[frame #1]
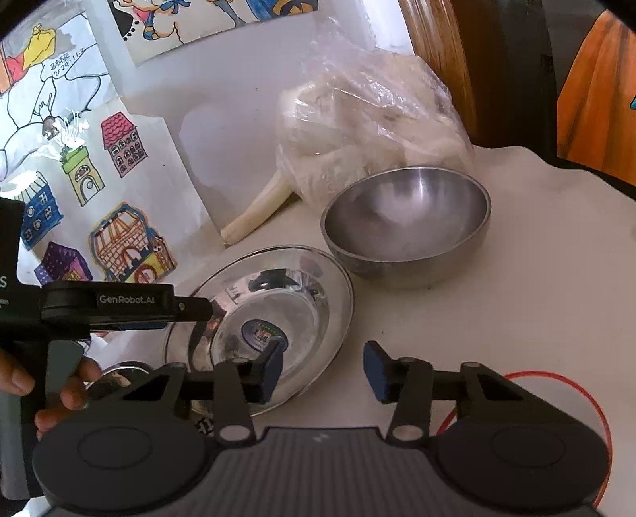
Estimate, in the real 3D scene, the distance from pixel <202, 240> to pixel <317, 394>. 22.5 centimeters
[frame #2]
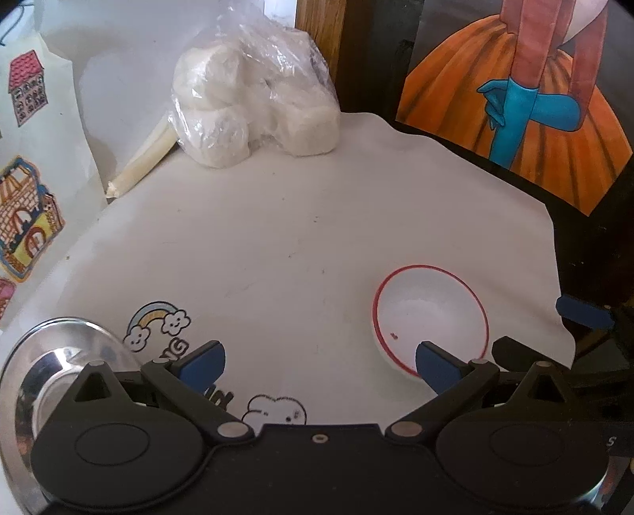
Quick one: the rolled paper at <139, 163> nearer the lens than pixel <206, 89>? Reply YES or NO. NO
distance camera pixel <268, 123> 30.3 centimeters
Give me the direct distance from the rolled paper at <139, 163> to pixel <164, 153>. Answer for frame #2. 3.4 centimeters
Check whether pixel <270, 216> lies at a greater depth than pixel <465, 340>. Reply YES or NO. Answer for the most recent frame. YES
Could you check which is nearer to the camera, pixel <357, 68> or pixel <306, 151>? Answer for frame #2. Pixel <306, 151>
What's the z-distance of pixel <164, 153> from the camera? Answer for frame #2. 29.4 centimeters
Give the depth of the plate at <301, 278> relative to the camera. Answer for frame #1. 21.0 centimeters
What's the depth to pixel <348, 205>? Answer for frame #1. 23.8 centimeters
